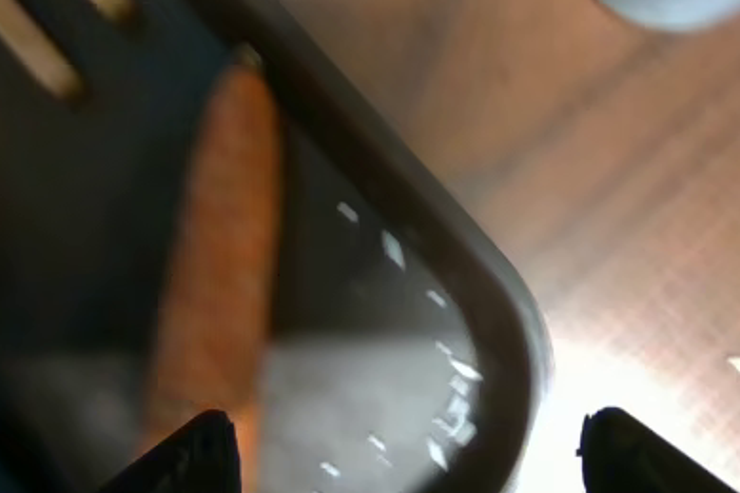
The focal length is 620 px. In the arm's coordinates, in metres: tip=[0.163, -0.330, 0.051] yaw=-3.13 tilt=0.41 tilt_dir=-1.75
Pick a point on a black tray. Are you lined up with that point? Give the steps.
Black tray: at (6, 206)
Where the gripper would land: (383, 349)
Offset right in the image ≈ -0.090 m
Offset up in the image ≈ 0.035 m
Image right, in the arm's axes = (cos(yaw), sin(yaw)) = (cos(-3.13), sin(-3.13)) = (-1.000, -0.012)
Image up, in the arm's axes = (-sin(yaw), cos(yaw)) = (0.012, -1.000)
Move = offset right · image right + offset up · image up = -0.090 · (-1.000, -0.012) + 0.035 · (0.012, -1.000) = (0.090, -0.034) m
Target = tip + move = (0.163, -0.330) + (0.090, -0.034) = (0.253, -0.364) m
Distance to move = √(0.090² + (-0.034)²) = 0.096 m
Lined up (within 0.02 m)? 0.096 ≥ 0.02, so no
